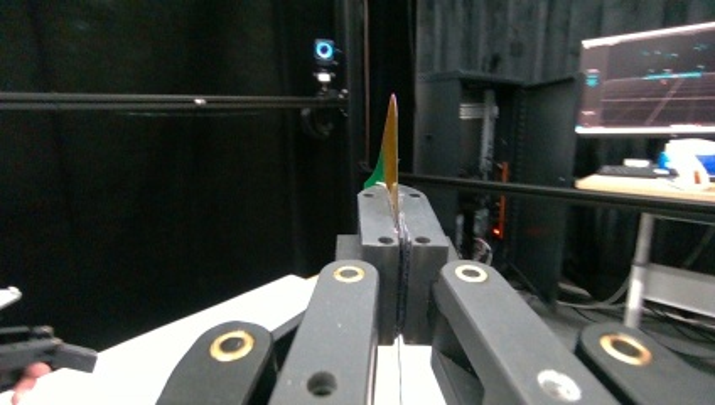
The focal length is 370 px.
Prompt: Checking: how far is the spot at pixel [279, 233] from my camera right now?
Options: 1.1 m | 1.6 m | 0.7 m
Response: 1.6 m

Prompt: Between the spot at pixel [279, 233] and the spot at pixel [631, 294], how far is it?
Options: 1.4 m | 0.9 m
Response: 1.4 m

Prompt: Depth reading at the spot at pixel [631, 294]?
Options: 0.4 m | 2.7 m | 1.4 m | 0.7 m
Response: 1.4 m

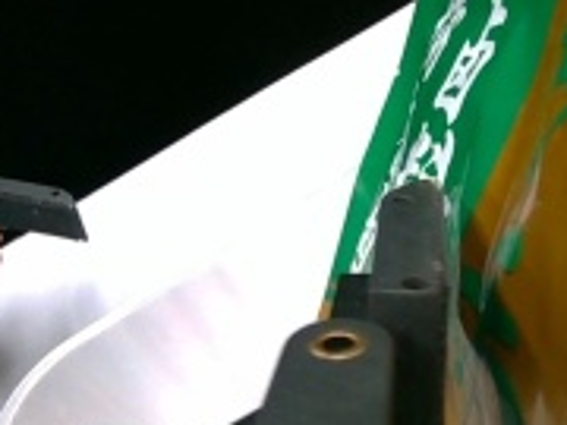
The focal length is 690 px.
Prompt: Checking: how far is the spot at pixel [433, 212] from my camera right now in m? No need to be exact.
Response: 0.1 m.

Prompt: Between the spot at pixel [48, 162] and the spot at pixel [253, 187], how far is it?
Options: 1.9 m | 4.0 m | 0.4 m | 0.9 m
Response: 0.9 m

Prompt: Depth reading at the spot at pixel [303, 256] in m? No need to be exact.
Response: 0.2 m.

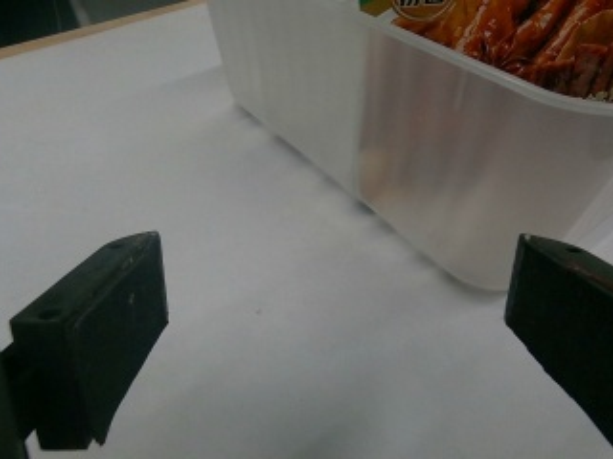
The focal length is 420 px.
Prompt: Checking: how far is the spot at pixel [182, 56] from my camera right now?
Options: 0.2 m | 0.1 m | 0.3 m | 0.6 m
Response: 0.3 m

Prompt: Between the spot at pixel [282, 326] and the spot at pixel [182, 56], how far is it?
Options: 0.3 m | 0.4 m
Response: 0.3 m

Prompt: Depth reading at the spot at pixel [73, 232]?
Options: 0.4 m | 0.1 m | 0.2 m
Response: 0.2 m

